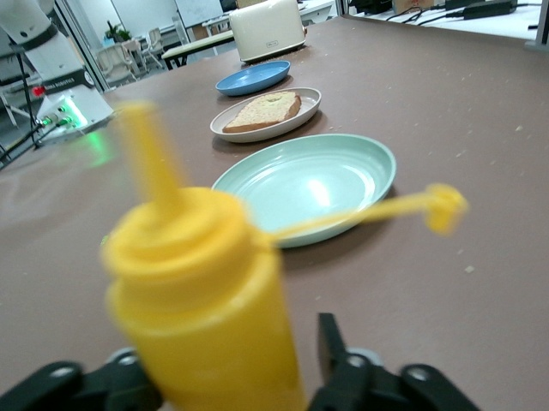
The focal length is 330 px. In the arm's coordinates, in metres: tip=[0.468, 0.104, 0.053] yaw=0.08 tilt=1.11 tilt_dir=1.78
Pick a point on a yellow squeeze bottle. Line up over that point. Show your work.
Yellow squeeze bottle: at (195, 295)
Where the gripper would land: (286, 388)
Error right in the image ≈ 0.014 m (as if seen from straight overhead; perspective puts the point's pixel left of the landing spot)
Error up in the image ≈ -0.051 m (as if seen from straight overhead; perspective puts the point's pixel above the landing spot)
Image right, in the arm's axes = (cos(yaw), sin(yaw)) = (cos(0.08), sin(0.08)) = (0.997, 0.080)
Image up, in the arm's axes = (-sin(yaw), cos(yaw)) = (-0.080, 0.997)
Move = error right × image right + error up × image up = 0.014 × (0.997, 0.080) + (-0.051) × (-0.080, 0.997) = (0.018, -0.050) m
New position = tip + move = (0.468, 0.104) + (0.018, -0.050) = (0.486, 0.054) m
Distance to move = √(0.018² + (-0.050)²) = 0.053 m
Lined up already (within 0.02 m)? 0.053 ≥ 0.02, so no
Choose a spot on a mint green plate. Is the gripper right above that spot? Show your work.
Mint green plate: at (298, 180)
Where the gripper would land: (286, 388)
Error right in the image ≈ 0.025 m
Error up in the image ≈ 0.232 m
Image right, in the arm's axes = (cos(yaw), sin(yaw)) = (cos(0.08), sin(0.08)) = (0.997, 0.080)
Image up, in the arm's axes = (-sin(yaw), cos(yaw)) = (-0.080, 0.997)
Move = error right × image right + error up × image up = 0.025 × (0.997, 0.080) + 0.232 × (-0.080, 0.997) = (0.006, 0.233) m
New position = tip + move = (0.468, 0.104) + (0.006, 0.233) = (0.474, 0.337) m
Distance to move = √(0.006² + 0.233²) = 0.233 m
Lined up (within 0.02 m)? 0.233 ≥ 0.02, so no
